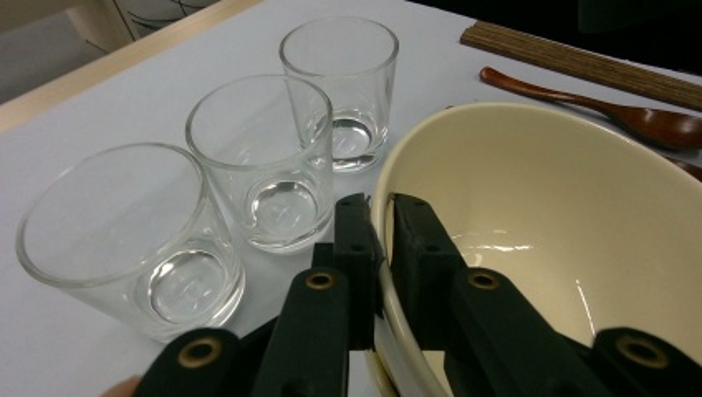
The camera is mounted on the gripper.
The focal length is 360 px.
Q: The bowl at column 570, row 240 — depth in cm?
A: 14.2 centimetres.
Q: does the camera sit more than 50 centimetres from the surface at column 95, row 105
Write 1 for yes and 0 for no.
A: 0
Q: Let me know the depth of the surface at column 562, row 63. [cm]
A: 34.3 centimetres.
Q: If you stretched a string from the bowl at column 570, row 240 straight to the surface at column 426, row 128, how long would it be in cm?
A: 8.6 centimetres.
